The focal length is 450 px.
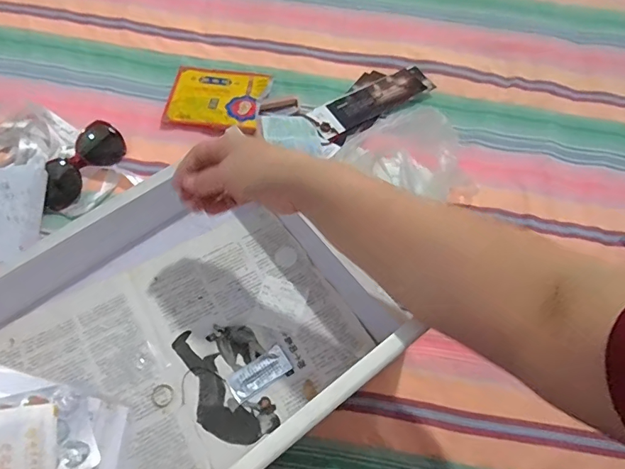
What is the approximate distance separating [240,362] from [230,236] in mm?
155

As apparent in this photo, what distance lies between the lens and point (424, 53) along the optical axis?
0.716 m

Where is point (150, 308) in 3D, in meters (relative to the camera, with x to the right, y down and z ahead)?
(-0.187, 0.085, 0.506)

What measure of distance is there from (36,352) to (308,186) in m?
0.362

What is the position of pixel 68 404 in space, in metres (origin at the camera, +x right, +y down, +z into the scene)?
(-0.177, 0.123, 0.313)

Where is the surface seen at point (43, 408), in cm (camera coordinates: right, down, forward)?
(-18.2, 11.8, 29.2)

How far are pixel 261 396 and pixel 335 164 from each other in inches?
10.53

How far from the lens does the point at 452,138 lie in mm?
531

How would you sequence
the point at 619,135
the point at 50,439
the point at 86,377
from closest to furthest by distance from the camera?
the point at 50,439
the point at 86,377
the point at 619,135

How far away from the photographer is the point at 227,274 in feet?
1.741

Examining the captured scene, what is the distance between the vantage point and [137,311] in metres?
0.503

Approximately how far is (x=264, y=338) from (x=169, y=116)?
1.109ft

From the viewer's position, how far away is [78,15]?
685 millimetres

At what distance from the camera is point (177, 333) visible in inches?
19.51

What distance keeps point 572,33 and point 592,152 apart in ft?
0.795

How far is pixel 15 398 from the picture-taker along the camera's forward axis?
294 millimetres

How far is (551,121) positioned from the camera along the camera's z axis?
2.264ft

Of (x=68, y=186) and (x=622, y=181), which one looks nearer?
(x=68, y=186)

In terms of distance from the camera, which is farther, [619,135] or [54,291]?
[619,135]

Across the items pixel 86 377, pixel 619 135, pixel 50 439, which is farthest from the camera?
pixel 619 135

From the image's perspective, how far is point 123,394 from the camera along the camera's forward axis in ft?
1.512

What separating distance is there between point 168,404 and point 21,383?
0.181 meters

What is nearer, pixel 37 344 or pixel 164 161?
pixel 37 344
